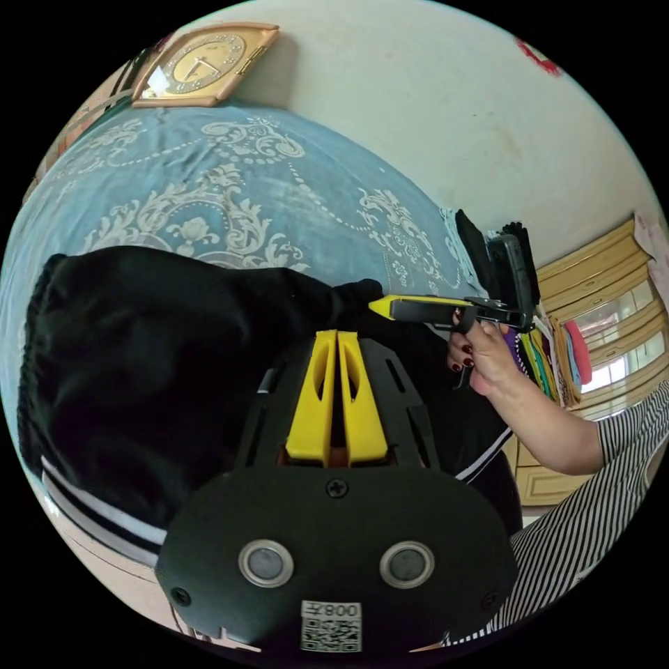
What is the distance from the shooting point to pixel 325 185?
0.397 meters

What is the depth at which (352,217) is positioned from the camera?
411 mm

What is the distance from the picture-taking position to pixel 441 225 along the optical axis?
2.587ft

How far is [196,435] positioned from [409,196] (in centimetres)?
99.6

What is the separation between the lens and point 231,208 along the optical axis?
253mm

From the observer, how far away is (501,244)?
0.916 meters

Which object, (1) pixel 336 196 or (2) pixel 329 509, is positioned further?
(1) pixel 336 196

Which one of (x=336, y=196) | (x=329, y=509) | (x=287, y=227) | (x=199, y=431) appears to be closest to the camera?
(x=329, y=509)

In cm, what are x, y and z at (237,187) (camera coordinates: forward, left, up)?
(26.9, 19.1, 29.0)

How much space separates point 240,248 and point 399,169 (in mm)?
982

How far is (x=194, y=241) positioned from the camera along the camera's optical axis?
21.2 centimetres

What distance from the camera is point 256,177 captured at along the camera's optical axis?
0.297 meters

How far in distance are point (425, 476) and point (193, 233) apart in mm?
351

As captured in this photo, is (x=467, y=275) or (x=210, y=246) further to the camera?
(x=467, y=275)

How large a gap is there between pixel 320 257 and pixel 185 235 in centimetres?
22.3

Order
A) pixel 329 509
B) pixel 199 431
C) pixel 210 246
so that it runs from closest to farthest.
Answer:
pixel 329 509, pixel 199 431, pixel 210 246

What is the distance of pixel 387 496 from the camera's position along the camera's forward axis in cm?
4.5

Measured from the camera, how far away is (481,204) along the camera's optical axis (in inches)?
33.62

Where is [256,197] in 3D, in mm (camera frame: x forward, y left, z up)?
(285, 152, 267)

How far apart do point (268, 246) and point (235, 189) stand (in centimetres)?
15.4

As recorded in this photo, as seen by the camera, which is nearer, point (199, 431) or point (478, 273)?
point (199, 431)

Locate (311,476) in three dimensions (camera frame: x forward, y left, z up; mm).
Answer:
(50, 8, -40)

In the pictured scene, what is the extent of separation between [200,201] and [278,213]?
0.143 m
